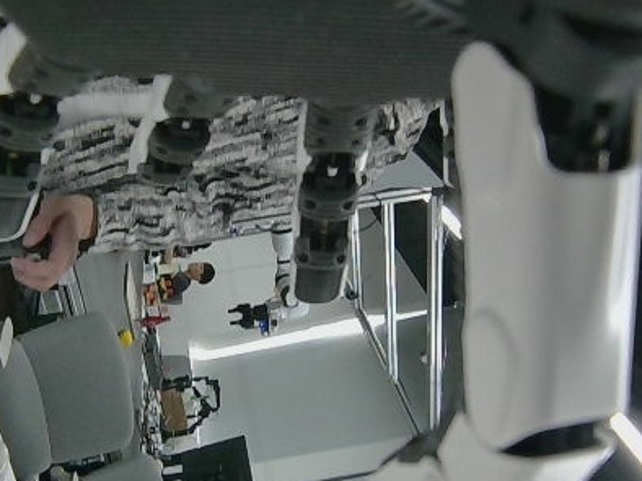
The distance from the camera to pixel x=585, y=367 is 8.4 cm.
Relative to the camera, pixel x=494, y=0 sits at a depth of 7.4 cm.
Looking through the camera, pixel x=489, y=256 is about 8.2 cm away.
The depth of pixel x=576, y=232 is 7.8 cm.
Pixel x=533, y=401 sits 8.5 cm from the camera.
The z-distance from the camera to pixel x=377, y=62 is 9.6 cm.
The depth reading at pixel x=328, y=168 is 20.9 cm.
